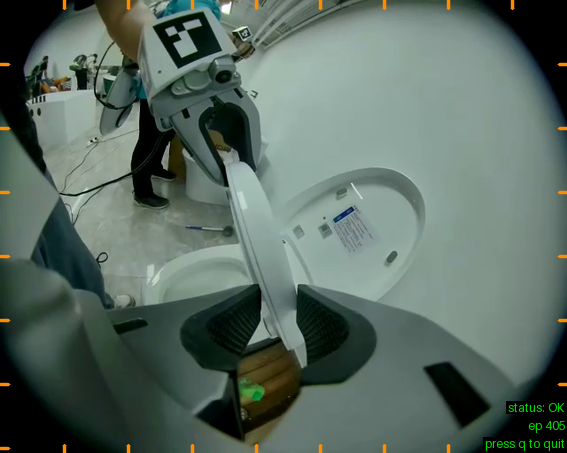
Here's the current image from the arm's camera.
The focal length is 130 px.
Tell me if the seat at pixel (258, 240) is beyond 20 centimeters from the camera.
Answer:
no
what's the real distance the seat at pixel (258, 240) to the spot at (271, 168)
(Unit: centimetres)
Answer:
around 104.2 centimeters
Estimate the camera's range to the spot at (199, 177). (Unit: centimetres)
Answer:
around 95.8 centimeters
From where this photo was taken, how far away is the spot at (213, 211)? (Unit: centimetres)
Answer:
around 113.8 centimeters
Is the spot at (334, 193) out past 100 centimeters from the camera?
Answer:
no
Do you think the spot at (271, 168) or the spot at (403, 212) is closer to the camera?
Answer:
the spot at (403, 212)
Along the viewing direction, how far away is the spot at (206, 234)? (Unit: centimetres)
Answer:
around 95.2 centimeters
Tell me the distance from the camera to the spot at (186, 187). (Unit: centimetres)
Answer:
around 106.5 centimeters
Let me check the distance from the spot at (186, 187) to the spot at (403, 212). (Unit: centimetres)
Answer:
around 148.0 centimeters
